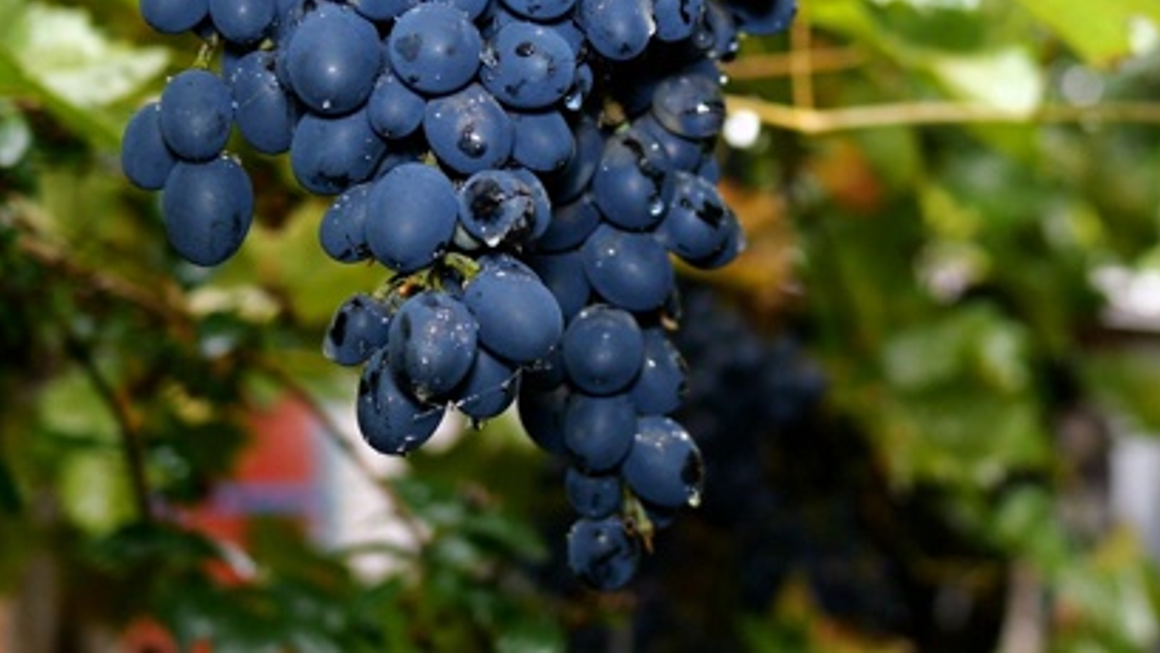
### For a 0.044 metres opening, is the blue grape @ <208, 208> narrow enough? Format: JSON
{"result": true}

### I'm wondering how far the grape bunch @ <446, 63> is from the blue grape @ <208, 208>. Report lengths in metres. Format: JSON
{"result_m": 0.053}

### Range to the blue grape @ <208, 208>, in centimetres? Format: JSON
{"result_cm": 45.0}

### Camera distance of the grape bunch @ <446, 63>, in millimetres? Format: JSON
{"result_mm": 434}

